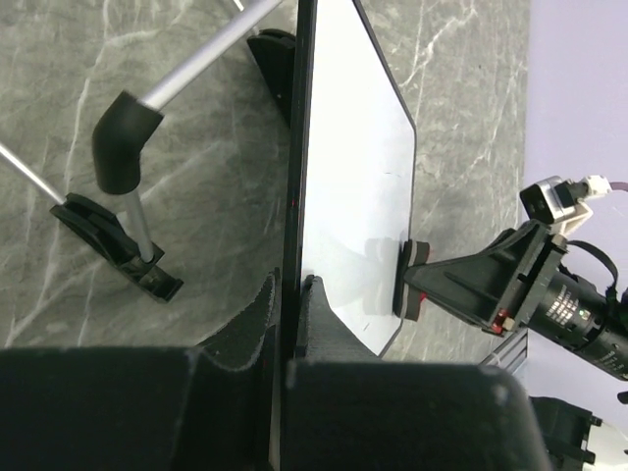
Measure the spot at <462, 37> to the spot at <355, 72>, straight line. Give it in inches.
15.4
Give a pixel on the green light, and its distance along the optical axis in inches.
no green light visible
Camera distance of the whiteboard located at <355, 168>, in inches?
7.6
